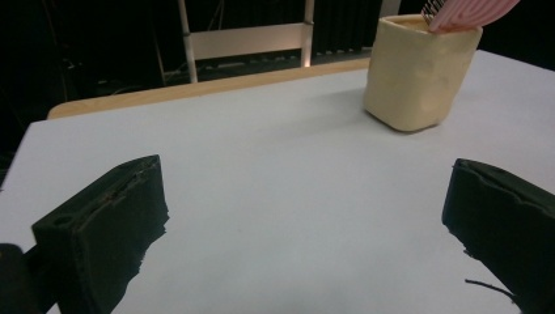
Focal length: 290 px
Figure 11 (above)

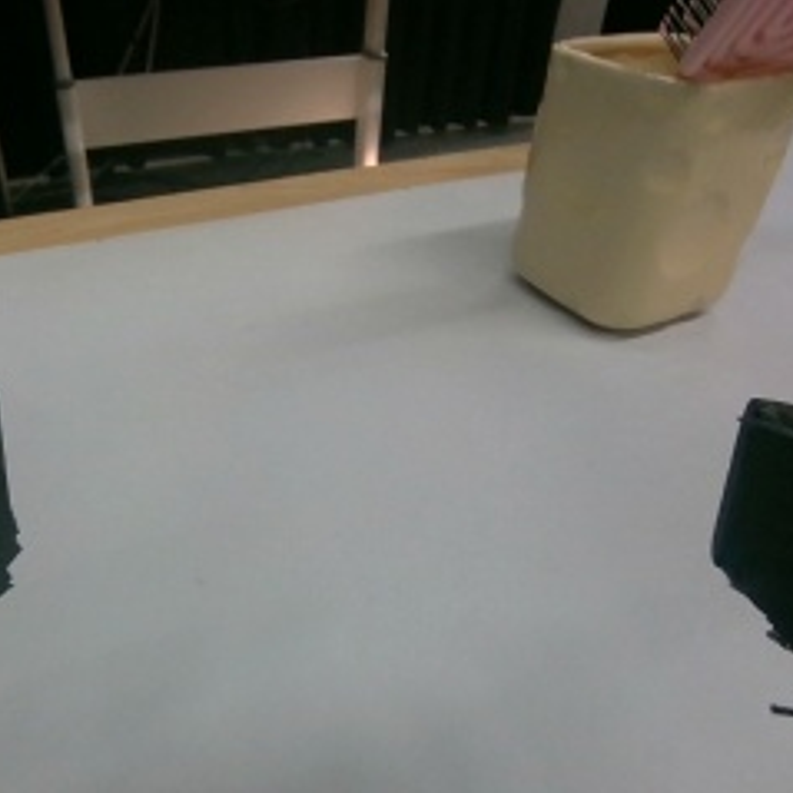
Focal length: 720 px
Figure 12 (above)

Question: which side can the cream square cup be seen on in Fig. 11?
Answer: Right

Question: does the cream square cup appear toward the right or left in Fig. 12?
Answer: Right

